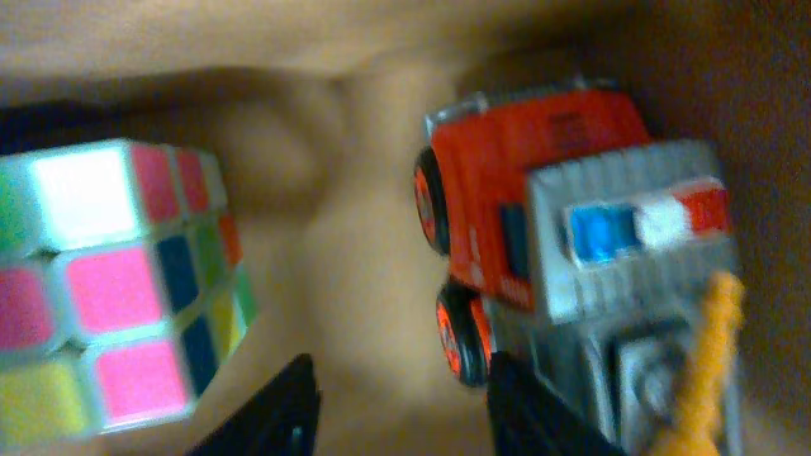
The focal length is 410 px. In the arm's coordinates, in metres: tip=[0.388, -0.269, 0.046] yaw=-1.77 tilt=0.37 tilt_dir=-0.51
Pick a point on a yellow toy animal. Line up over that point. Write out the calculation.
Yellow toy animal: pixel (688, 438)
Spot straight below the gripper: (387, 308)
Error right in the picture: about 0.047 m
Error up in the picture: about 0.000 m
Picture right, in the arm's axes = (cos(yaw), sin(yaw)) = (cos(-1.77), sin(-1.77)) = (-0.198, -0.980)
Picture up, in the arm's axes = (-sin(yaw), cos(yaw)) = (0.980, -0.198)
Move = error right * picture right + error up * picture up = 0.047 * (-0.198, -0.980) + 0.000 * (0.980, -0.198) = (-0.009, -0.046) m
New position = tip + move = (0.388, -0.269) + (-0.009, -0.046) = (0.379, -0.315) m
Length of the move = sqrt((-0.009)^2 + (-0.046)^2) = 0.047 m
Already lined up (within 0.02 m)? 0.047 >= 0.02, so no
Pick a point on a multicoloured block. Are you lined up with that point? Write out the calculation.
Multicoloured block: pixel (128, 308)
Spot straight below the gripper: (387, 308)
Error right in the picture: about -0.055 m
Error up in the picture: about 0.019 m
Picture right, in the arm's axes = (cos(yaw), sin(yaw)) = (cos(-1.77), sin(-1.77)) = (-0.198, -0.980)
Picture up, in the arm's axes = (-sin(yaw), cos(yaw)) = (0.980, -0.198)
Move = error right * picture right + error up * picture up = -0.055 * (-0.198, -0.980) + 0.019 * (0.980, -0.198) = (0.030, 0.050) m
New position = tip + move = (0.388, -0.269) + (0.030, 0.050) = (0.418, -0.219) m
Length of the move = sqrt(0.030^2 + 0.050^2) = 0.058 m
Lined up (within 0.02 m)? 0.058 >= 0.02, so no
